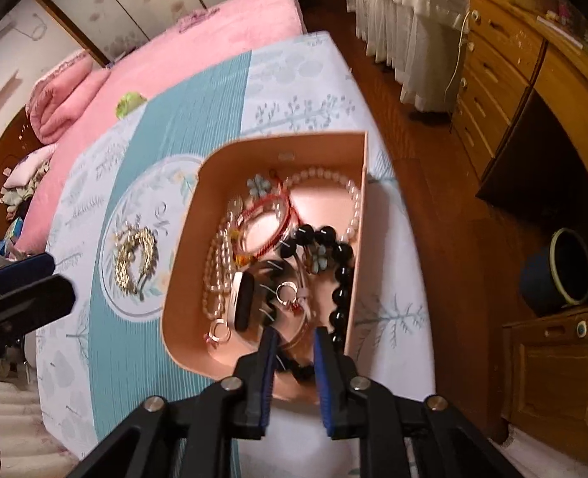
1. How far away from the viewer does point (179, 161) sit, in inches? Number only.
11.2
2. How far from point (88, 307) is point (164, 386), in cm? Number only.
17.7
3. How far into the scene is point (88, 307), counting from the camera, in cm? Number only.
25.1
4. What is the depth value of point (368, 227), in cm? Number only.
18.9
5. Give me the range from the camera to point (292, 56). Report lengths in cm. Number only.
31.4
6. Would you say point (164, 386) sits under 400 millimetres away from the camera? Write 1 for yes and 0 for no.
1
